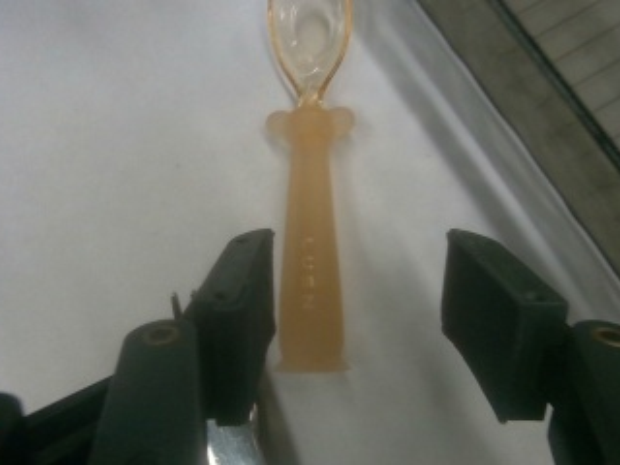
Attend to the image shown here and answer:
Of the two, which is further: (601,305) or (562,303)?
(601,305)

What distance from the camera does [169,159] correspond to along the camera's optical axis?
0.467 feet

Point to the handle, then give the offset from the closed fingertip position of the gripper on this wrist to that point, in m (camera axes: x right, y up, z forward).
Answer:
(310, 281), offset (-0.011, -0.007, 0.003)

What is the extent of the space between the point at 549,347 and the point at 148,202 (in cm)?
12.1

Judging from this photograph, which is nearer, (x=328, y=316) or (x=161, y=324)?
(x=161, y=324)

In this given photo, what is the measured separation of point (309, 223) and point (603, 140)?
0.077 metres

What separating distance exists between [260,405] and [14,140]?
0.124 metres

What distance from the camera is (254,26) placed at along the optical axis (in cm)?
14.9

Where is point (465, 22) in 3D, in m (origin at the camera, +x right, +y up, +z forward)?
(0.047, 0.063, 0.124)

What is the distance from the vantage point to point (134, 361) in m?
0.061

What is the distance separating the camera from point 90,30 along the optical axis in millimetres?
155

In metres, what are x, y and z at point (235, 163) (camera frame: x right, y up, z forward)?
(-0.024, 0.023, 0.140)

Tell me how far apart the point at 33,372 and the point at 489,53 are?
169 millimetres

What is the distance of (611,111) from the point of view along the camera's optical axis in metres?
0.129

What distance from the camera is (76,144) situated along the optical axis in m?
0.147

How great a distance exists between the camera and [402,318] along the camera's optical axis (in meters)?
0.126

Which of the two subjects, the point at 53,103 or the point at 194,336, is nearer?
the point at 194,336

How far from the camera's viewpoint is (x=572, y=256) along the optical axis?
4.89 inches
